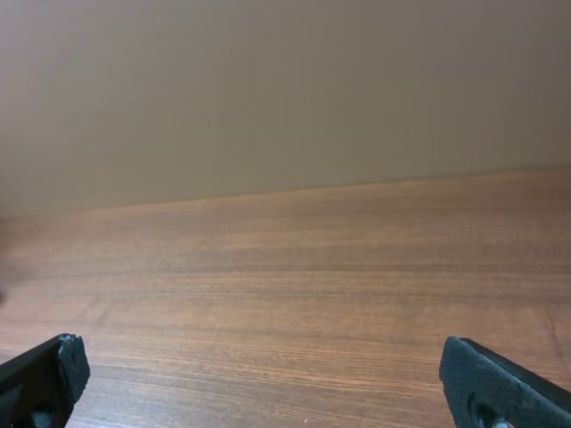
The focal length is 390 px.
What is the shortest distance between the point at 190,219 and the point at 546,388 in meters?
0.60

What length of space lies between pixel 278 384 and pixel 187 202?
0.46 m

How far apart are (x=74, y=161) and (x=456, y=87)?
2.232ft

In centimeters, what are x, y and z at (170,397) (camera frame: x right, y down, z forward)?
(-9.7, 15.4, 31.8)

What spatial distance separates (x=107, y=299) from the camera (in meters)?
0.47

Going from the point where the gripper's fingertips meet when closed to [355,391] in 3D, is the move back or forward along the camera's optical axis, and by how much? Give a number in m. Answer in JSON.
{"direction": "forward", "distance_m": 0.196}

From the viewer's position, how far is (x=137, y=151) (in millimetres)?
688

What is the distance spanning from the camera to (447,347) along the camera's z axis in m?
0.10

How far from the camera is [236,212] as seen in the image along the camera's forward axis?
0.62 meters

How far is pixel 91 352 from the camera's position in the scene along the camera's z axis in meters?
0.39

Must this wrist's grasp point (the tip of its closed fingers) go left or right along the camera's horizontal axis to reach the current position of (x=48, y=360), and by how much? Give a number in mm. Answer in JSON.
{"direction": "left", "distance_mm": 44}

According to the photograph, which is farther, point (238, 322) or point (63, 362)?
point (238, 322)

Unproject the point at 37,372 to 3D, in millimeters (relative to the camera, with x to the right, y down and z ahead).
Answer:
(-49, 31, 73)

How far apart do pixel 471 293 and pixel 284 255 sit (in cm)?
20.9

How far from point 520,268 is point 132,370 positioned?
378mm

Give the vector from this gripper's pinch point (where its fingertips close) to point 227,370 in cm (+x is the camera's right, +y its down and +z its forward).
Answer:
(-4.5, 10.2, 23.8)

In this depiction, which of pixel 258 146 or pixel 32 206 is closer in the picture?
pixel 258 146

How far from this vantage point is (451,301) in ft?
1.16

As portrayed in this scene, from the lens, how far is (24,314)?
1.571 ft

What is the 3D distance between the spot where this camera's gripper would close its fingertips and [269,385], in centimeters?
24.0

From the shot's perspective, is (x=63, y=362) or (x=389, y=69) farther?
(x=389, y=69)

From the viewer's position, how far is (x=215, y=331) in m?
0.38

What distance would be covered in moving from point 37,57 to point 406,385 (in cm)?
74.5

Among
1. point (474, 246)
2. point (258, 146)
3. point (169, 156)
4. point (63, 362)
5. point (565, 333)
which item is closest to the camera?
point (63, 362)

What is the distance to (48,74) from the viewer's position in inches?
25.71

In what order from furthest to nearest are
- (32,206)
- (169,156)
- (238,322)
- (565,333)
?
(32,206) → (169,156) → (238,322) → (565,333)

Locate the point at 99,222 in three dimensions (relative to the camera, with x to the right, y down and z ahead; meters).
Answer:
(-0.353, 0.017, 0.711)
